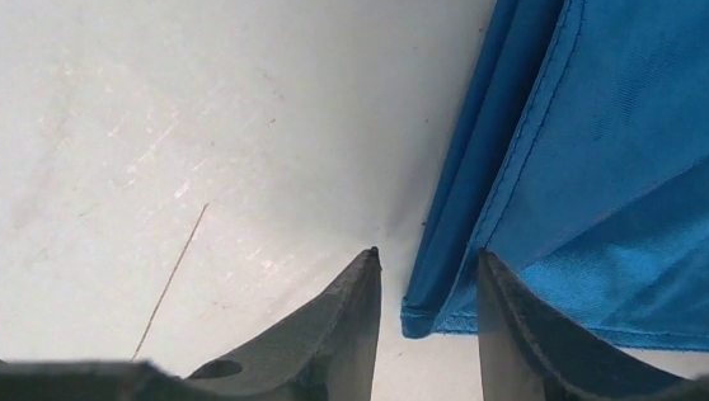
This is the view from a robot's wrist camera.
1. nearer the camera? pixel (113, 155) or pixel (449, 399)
pixel (113, 155)
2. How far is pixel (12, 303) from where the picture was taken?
16.0 cm
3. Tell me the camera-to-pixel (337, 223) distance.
16.0 cm
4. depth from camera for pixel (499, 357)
9.5 cm
